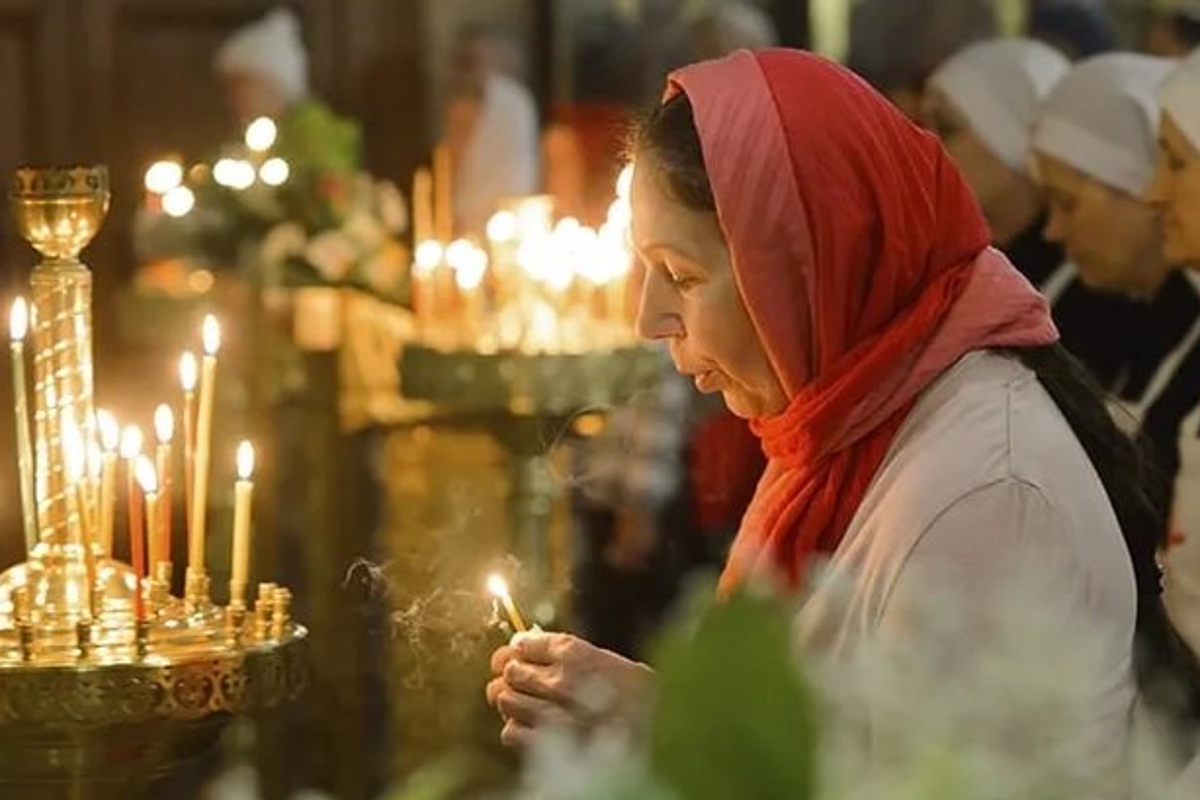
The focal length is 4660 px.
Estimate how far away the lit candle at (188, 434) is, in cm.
428.2
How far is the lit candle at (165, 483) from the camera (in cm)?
420.6
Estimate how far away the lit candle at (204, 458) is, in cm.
418.3
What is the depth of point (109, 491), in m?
4.21
